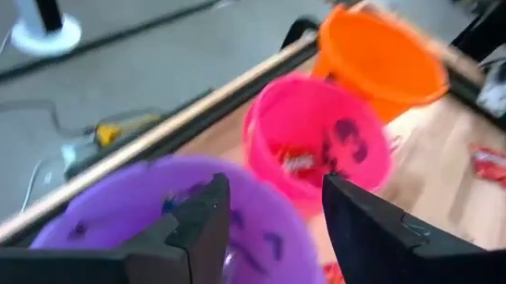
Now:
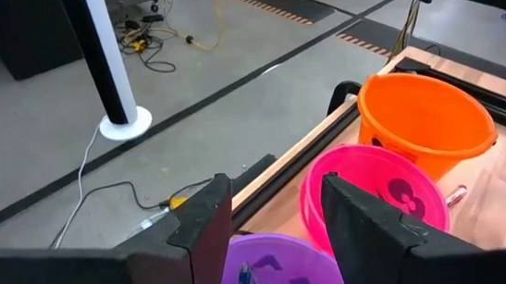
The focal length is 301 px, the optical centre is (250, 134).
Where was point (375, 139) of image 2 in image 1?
[331, 74]
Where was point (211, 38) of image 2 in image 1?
out of view
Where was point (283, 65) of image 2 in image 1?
[237, 2]
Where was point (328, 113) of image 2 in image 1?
[282, 48]
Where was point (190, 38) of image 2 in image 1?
out of view
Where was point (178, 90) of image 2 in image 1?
[116, 6]
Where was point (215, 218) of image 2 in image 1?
on the gripper
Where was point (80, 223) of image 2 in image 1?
out of view
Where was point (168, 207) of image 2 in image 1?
[94, 135]
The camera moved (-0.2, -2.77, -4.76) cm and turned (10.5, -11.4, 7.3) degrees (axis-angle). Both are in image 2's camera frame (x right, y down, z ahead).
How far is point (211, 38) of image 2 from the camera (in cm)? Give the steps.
In image 1: out of view, so can't triangulate
Depth by eye ≈ 254.2 cm
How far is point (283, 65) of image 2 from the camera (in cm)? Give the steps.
In image 1: (237, 2)
Lens distortion: small
With the camera's turn undone = (237, 2) rotated by (-10.5, 11.4, -7.3) degrees = (284, 62)
Parallax in y = 62 − 65 = -3 px, too small to triangulate
Depth by eye ≈ 225.7 cm
